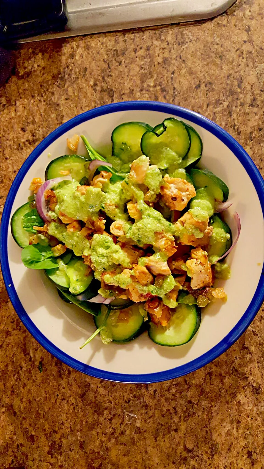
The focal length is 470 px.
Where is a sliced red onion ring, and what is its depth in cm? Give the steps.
Pixel: (237, 236)
Edge pixels: (215, 263), (238, 215)
Size in pixels = sqrt((238 - 215)**2 + (263 - 215)**2) = 53 px
Physical size ~ 4.4 cm
Depth = focal length * physical size / size in pixels = 470 * 4.4 / 53 = 39.0 cm
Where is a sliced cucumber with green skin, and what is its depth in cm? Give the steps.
Pixel: (177, 327)
Edge pixels: (153, 341), (200, 312)
Size in pixels = sqrt((200 - 153)**2 + (341 - 312)**2) = 55 px
Physical size ~ 4.6 cm
Depth = focal length * physical size / size in pixels = 470 * 4.6 / 55 = 39.3 cm
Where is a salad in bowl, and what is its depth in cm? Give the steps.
Pixel: (131, 232)
Edge pixels: (74, 134), (189, 340)
Size in pixels = sqrt((189 - 74)**2 + (340 - 134)**2) = 236 px
Physical size ~ 19.5 cm
Depth = focal length * physical size / size in pixels = 470 * 19.5 / 236 = 38.8 cm
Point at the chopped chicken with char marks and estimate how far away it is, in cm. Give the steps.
Pixel: (199, 269)
Edge pixels: (196, 247), (201, 288)
Size in pixels = sqrt((201 - 196)**2 + (288 - 247)**2) = 41 px
Physical size ~ 3.3 cm
Depth = focal length * physical size / size in pixels = 470 * 3.3 / 41 = 37.8 cm
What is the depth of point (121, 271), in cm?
38.1
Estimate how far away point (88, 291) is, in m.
0.39
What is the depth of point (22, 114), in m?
0.51
